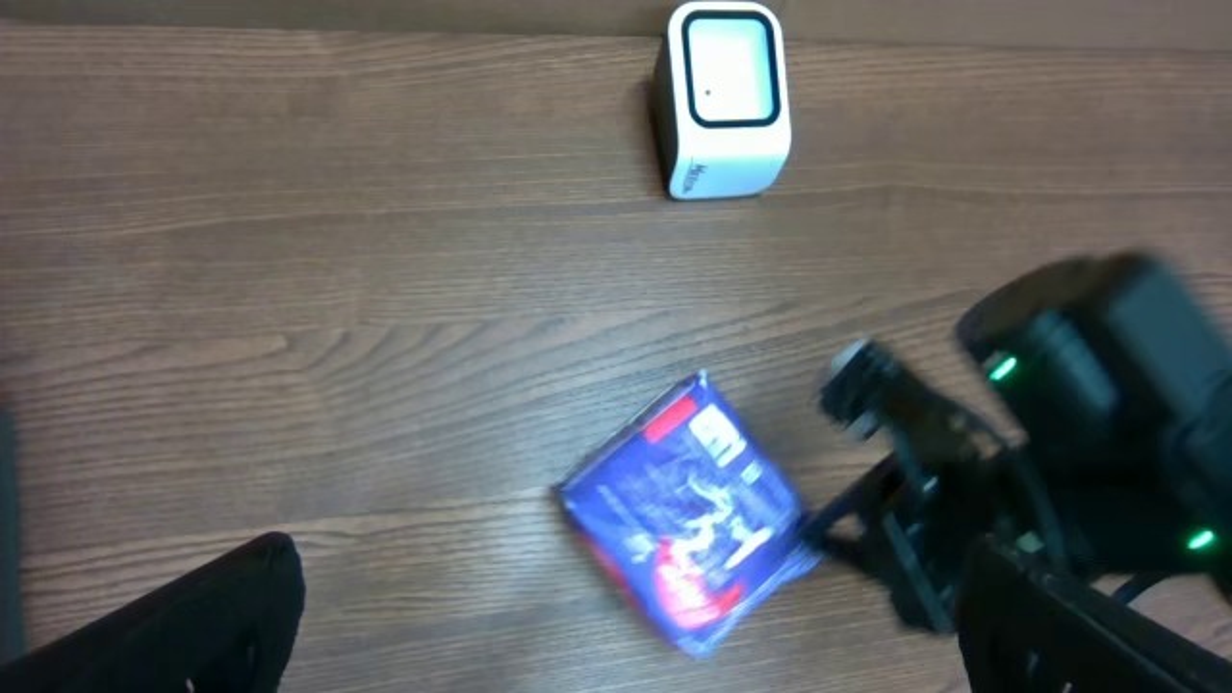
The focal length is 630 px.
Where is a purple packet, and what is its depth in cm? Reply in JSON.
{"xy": [682, 503], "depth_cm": 36.1}
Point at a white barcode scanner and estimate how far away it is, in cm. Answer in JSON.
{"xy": [720, 70], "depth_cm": 44.9}
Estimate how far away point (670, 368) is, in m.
0.458
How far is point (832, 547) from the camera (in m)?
0.353
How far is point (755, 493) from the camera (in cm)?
36.8
